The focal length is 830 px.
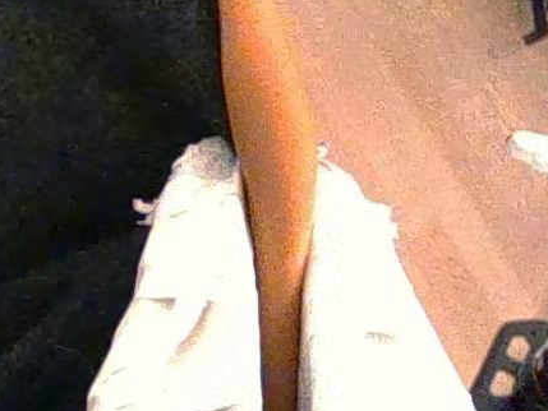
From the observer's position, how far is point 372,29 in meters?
1.70

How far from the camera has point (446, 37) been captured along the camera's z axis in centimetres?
187.1

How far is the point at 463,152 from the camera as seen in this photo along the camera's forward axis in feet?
5.70

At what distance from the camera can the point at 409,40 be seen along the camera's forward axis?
5.817 ft

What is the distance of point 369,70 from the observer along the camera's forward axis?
5.382 feet

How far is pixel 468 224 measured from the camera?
1.65 metres

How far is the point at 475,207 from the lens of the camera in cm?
168.9
